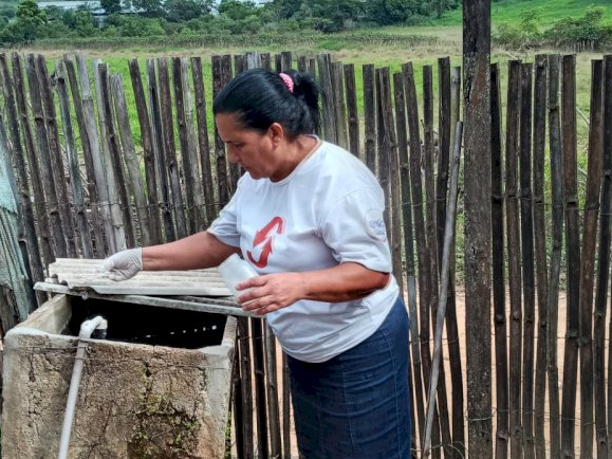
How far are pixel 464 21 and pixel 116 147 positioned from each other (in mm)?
1551

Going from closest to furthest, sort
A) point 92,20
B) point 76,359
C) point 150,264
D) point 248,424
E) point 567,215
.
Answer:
1. point 76,359
2. point 150,264
3. point 567,215
4. point 248,424
5. point 92,20

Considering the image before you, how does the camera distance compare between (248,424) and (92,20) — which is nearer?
(248,424)

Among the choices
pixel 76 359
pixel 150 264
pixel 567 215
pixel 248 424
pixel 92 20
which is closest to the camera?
pixel 76 359

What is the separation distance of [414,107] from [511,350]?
1.13 m

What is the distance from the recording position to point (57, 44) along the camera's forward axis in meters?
29.5

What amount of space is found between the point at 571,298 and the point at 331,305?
1432mm

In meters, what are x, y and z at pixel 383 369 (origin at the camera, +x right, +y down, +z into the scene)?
(0.23, 0.41, 2.02)

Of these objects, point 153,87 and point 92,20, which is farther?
point 92,20

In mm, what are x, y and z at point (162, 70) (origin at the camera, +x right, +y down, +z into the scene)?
(-607, -672, 2876)

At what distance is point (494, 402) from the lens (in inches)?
171

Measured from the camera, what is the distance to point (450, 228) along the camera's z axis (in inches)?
111

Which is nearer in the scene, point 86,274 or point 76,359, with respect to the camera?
point 76,359

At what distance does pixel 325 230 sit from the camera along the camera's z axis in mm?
1778

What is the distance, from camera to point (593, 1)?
3133 centimetres

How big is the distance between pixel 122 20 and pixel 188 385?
36.1 m

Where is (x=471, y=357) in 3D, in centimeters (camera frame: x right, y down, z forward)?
(72, 56, 297)

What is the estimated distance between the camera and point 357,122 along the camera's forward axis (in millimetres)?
2899

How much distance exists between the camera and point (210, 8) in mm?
40842

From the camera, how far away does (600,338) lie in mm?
2872

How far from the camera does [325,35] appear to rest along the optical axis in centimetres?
3243

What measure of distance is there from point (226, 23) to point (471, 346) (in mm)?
34175

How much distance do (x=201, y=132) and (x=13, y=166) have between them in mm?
901
